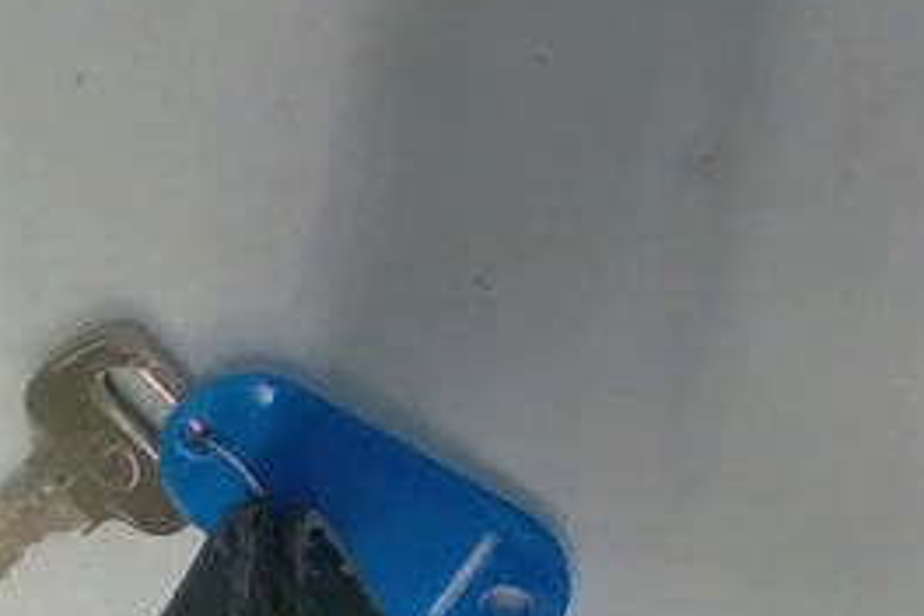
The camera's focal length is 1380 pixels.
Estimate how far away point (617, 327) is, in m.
0.133
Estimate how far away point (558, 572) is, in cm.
14.4
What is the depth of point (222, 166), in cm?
13.9
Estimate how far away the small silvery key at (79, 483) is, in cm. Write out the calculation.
Actual span ≈ 1.9 cm
Opposite edges: (29, 455), (170, 533)
Span in the image = sqrt((170 - 29)^2 + (533 - 455)^2) = 161 px
Distance = focal length * actual span / span in the image = 1380 * 1.9 / 161 = 16.3 cm
